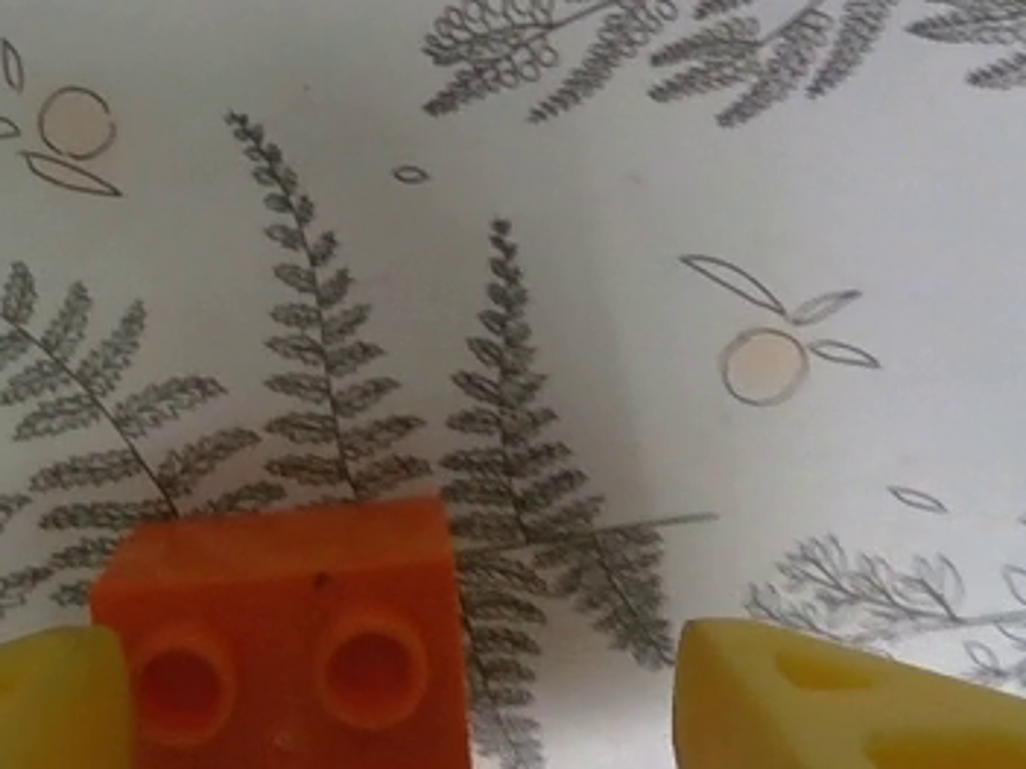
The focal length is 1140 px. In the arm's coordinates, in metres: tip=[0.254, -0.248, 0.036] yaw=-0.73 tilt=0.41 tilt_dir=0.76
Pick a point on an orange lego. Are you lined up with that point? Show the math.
Orange lego: at (287, 755)
Spot straight below the gripper: (401, 659)
Gap right in the image ≈ -0.010 m
Gap up in the image ≈ -0.009 m
Image right, in the arm's axes = (cos(yaw), sin(yaw)) = (cos(-0.73), sin(-0.73)) = (0.745, -0.667)
Image up, in the arm's axes = (-sin(yaw), cos(yaw)) = (0.667, 0.745)
Move = gap right * image right + gap up * image up = -0.010 * (0.745, -0.667) + (-0.009) * (0.667, 0.745) = (-0.013, 0.000) m
Target = tip + move = (0.254, -0.248) + (-0.013, 0.000) = (0.241, -0.248) m
Distance to move = sqrt((-0.013)^2 + 0.000^2) = 0.013 m
Lined up (within 0.02 m)? 0.013 < 0.02, so yes
